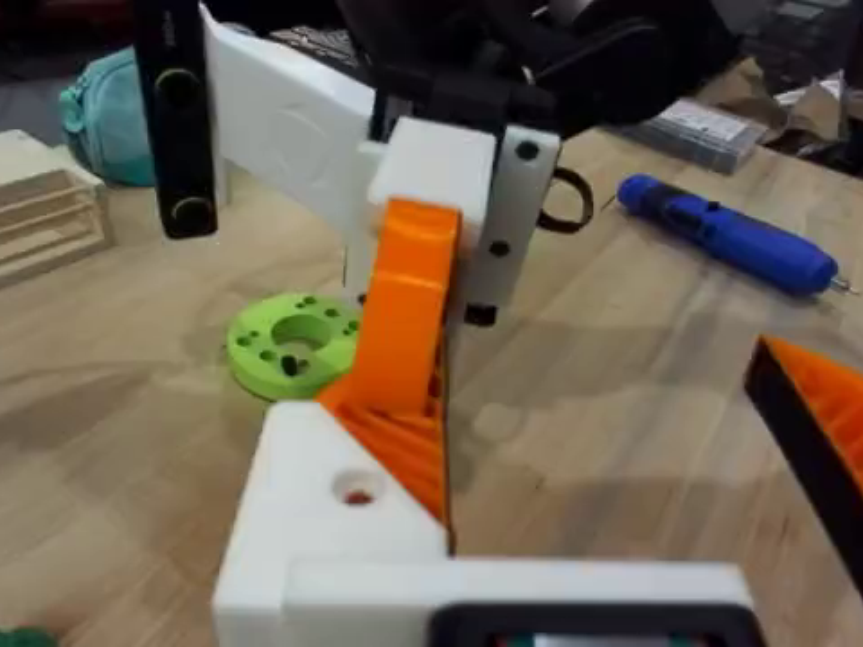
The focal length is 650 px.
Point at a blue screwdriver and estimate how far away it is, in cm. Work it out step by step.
Pixel: (743, 241)
Edges: (624, 182), (855, 294)
Size in the image = sqrt((855 - 624)^2 + (294 - 182)^2) = 257 px
Real size: about 23.2 cm
Distance from the camera = focal length * real size / size in the image = 650 * 23.2 / 257 = 58.7 cm
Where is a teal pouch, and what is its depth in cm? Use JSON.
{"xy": [99, 101], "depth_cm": 51.5}
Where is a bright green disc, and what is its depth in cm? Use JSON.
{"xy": [292, 338], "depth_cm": 42.7}
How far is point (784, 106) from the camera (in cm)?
142.3
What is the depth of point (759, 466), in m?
0.404
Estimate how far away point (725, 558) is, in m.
0.345
